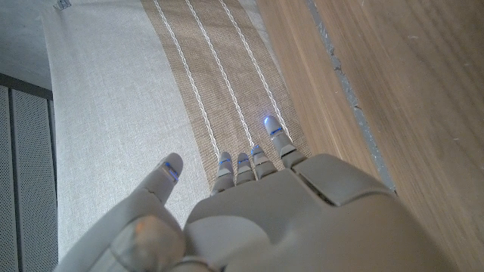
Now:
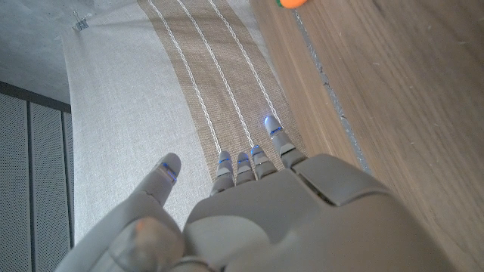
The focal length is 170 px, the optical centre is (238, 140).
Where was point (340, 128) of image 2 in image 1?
[352, 120]
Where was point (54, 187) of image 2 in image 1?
[41, 179]
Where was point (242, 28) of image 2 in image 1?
[240, 10]
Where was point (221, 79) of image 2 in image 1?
[217, 66]
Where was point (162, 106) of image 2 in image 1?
[152, 95]
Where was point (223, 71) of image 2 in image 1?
[219, 57]
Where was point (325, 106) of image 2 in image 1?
[334, 96]
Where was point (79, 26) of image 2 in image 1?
[60, 4]
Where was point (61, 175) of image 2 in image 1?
[48, 168]
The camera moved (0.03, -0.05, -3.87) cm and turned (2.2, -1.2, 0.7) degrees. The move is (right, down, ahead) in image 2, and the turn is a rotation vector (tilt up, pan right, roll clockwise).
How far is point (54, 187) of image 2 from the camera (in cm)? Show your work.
Match in image 1: (41, 179)
Lens distortion: small
With the camera's turn undone = (41, 179) rotated by (-2.2, 1.2, -0.7) degrees = (48, 187)
Disparity in x = 48 - 54 = -6 px, too small to triangulate
Depth ≈ 114.1 cm
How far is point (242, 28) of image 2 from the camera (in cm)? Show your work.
Match in image 1: (240, 10)
Lens distortion: small, but non-square pixels can throw off triangulation
Depth ≈ 64.9 cm
